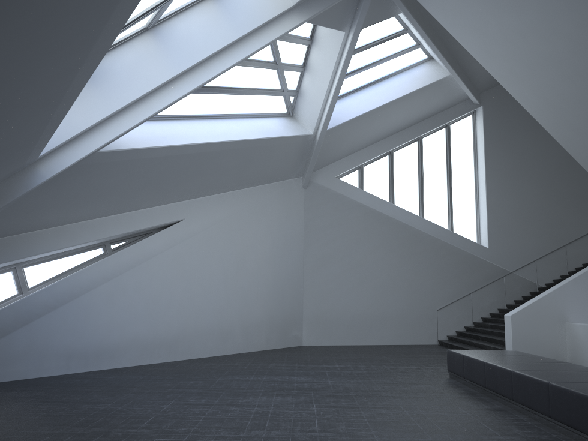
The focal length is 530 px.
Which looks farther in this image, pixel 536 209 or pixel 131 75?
pixel 536 209

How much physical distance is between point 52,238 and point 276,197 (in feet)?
26.6

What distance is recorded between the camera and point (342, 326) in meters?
19.0

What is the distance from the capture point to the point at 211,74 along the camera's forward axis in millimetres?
11078

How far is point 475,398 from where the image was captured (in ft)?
28.8

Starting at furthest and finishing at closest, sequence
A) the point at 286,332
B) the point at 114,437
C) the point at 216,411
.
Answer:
1. the point at 286,332
2. the point at 216,411
3. the point at 114,437

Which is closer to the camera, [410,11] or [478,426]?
[478,426]

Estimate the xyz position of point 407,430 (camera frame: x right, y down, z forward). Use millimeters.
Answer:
(1385, 2559, 6478)

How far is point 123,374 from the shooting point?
10.8 metres

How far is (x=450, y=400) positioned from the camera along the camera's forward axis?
8.51m

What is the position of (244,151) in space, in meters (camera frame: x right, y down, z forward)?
(-1.39, -1.94, 14.94)

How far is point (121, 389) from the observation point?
357 inches

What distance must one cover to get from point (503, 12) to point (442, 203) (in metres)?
11.0

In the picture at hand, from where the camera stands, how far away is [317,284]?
18.9m

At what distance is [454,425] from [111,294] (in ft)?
26.3

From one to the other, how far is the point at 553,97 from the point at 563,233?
1101 cm

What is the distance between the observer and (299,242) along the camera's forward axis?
18795mm

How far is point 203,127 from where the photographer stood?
1386 centimetres

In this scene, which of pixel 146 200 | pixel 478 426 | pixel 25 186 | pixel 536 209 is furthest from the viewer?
pixel 536 209

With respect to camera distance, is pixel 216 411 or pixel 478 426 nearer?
pixel 478 426

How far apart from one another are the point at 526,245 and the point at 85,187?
1732 centimetres

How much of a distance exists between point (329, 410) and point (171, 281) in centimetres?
693

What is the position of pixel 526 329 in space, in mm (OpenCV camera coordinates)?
(5834, 2726, 13366)
